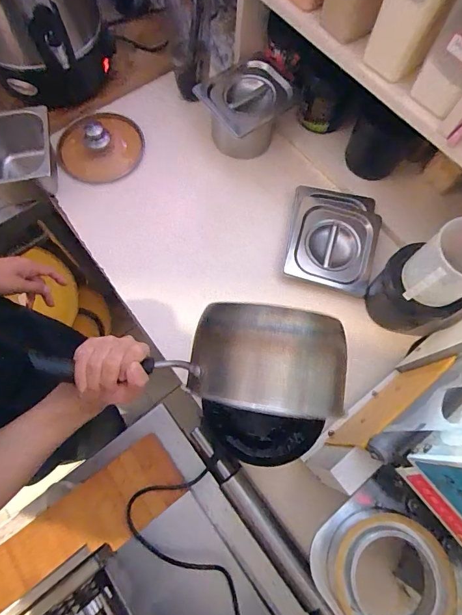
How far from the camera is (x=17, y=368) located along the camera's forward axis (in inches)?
17.89

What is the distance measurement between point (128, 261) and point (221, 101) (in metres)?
0.381

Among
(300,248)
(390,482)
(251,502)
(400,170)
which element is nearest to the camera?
(390,482)

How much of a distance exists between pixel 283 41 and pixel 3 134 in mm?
618

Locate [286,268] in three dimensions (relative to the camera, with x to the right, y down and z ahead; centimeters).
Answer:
(10.5, -7.5, 70.7)

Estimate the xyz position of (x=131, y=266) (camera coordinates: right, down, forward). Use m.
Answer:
(-0.202, -0.083, 0.729)

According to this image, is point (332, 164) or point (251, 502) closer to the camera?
point (251, 502)

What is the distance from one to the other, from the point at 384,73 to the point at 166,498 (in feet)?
2.425

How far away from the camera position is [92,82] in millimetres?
893

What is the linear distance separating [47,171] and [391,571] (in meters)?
0.875

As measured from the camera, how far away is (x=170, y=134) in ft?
2.783

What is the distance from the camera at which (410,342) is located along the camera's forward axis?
68.7 centimetres

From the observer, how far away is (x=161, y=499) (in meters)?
0.563

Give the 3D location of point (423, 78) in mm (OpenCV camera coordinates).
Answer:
(275, -328, 532)

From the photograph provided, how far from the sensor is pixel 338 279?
698mm

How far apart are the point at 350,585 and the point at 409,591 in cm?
20.1

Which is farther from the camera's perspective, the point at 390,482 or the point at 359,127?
the point at 359,127

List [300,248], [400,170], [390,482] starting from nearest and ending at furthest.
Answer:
[390,482], [300,248], [400,170]

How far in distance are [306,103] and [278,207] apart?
0.700 feet

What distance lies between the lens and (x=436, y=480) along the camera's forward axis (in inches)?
13.77

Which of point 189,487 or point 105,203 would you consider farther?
point 105,203

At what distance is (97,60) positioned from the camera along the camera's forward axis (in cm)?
86.8

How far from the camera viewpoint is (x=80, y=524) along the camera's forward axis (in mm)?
555
